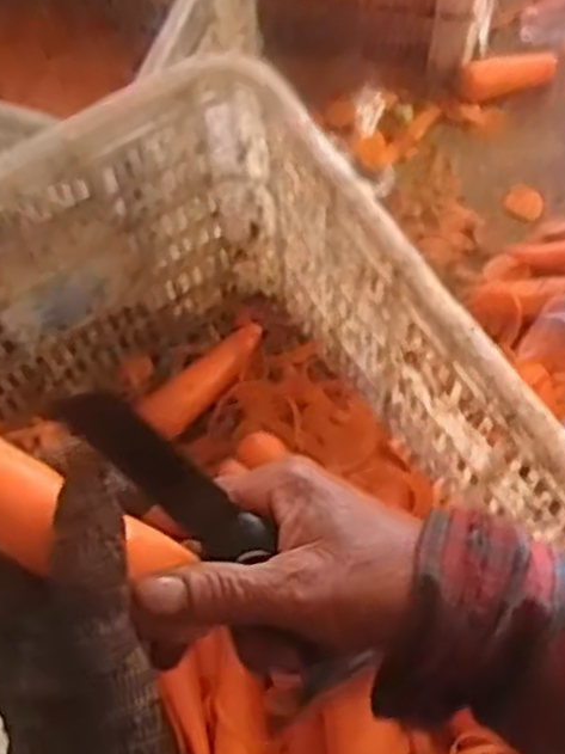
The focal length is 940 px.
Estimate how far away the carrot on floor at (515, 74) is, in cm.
102.8
